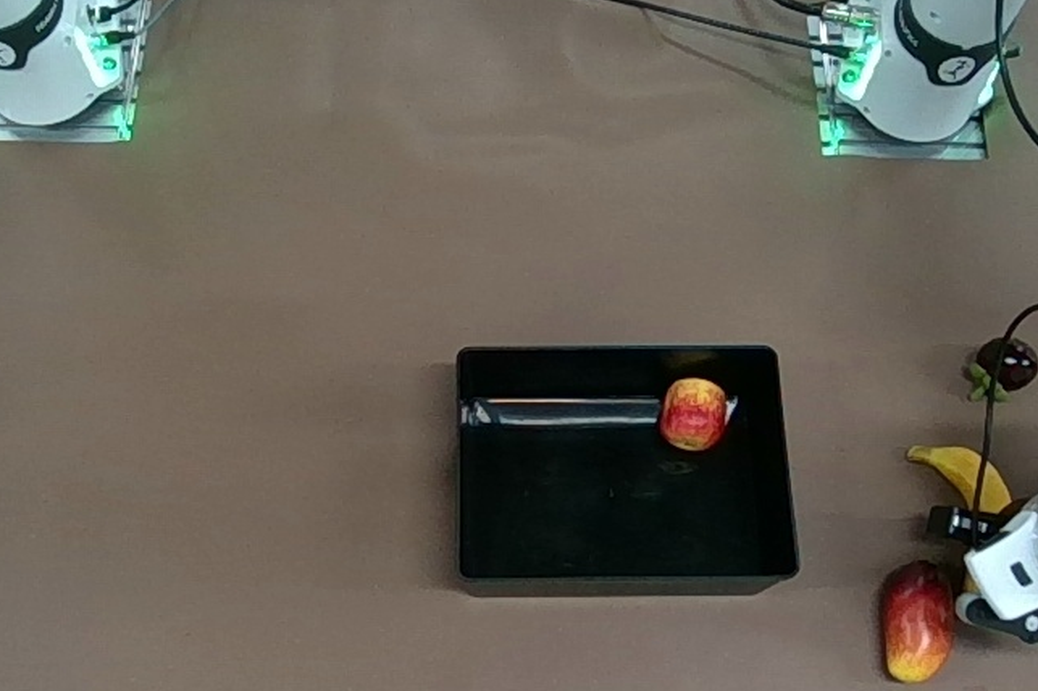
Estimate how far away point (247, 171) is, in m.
1.245
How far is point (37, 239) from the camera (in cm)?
121.4
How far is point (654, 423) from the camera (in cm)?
113.2
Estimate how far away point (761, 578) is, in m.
1.081
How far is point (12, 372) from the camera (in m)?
1.160
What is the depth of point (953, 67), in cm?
116.0
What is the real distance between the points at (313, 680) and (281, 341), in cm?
38.1
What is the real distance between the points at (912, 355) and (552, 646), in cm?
52.0
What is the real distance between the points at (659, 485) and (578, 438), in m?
0.099
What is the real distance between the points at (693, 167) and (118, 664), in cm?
85.1
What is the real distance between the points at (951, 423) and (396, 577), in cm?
62.0
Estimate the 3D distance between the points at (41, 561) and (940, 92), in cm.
111.3
